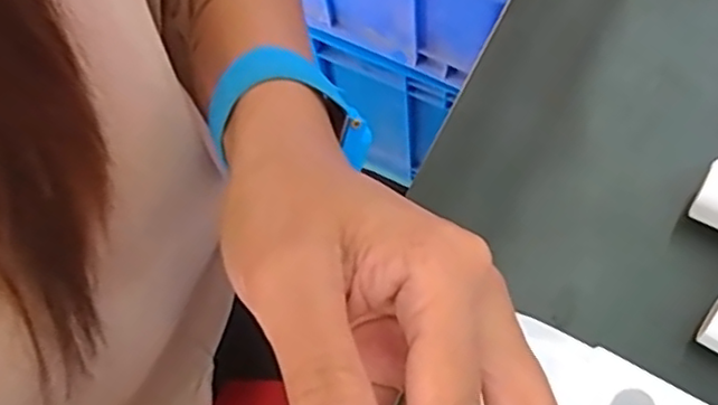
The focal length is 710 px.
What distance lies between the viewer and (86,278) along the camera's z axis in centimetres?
21.2

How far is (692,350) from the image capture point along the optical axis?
11.58 inches

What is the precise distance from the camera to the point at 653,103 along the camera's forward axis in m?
0.349

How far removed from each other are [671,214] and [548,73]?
0.307 feet

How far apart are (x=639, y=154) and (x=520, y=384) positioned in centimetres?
20.2

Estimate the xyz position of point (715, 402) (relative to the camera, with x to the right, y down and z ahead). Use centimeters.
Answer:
(15.5, 8.6, 28.6)

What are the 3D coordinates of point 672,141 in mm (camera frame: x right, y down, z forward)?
(156, -31, 340)

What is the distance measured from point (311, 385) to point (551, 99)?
0.239 metres

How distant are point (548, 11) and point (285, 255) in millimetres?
258

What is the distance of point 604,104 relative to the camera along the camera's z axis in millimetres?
347

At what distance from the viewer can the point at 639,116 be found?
34.5 centimetres

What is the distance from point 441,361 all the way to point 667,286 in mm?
191

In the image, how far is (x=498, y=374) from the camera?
0.576ft

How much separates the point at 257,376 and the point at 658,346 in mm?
351

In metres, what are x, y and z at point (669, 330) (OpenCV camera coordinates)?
(0.139, 0.057, 0.299)

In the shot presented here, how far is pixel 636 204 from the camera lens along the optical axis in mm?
327

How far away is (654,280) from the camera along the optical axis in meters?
0.310

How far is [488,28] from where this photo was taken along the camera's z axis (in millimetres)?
682
